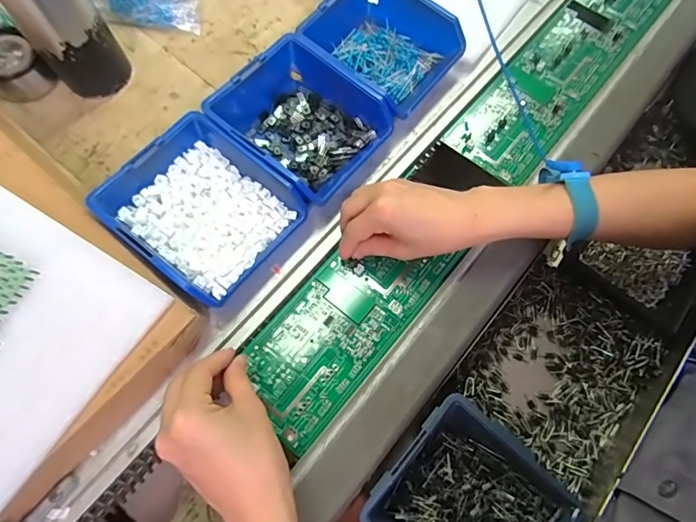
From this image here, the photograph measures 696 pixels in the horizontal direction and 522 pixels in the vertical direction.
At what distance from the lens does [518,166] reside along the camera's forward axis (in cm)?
43.2

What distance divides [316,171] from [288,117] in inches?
2.60

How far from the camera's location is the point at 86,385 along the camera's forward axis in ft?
1.087

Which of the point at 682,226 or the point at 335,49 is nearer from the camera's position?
the point at 682,226

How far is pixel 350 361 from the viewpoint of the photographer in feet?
1.230

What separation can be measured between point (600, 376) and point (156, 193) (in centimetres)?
43.3

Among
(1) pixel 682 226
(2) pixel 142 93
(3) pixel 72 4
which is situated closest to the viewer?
(1) pixel 682 226

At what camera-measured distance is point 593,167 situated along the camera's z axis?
0.420 metres

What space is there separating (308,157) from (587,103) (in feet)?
0.988

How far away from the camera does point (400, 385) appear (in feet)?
1.159

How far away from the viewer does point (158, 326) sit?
13.66 inches

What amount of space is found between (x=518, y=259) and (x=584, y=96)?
0.217 m

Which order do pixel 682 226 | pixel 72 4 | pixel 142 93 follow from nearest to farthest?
pixel 682 226, pixel 72 4, pixel 142 93

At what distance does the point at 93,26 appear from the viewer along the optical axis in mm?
410

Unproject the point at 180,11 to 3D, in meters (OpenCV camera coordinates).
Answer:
(-0.173, -0.261, 0.483)

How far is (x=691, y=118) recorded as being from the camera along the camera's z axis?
43.9 cm

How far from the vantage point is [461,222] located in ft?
1.126

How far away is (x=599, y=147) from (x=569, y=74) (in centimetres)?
10.5

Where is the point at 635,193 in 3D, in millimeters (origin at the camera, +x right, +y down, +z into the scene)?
(230, -54, 334)

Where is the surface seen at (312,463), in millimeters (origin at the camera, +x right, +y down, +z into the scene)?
(-26, 154, 341)

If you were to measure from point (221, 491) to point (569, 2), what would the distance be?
1.982 feet

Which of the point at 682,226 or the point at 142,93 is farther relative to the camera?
the point at 142,93

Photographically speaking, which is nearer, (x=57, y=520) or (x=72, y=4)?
(x=57, y=520)
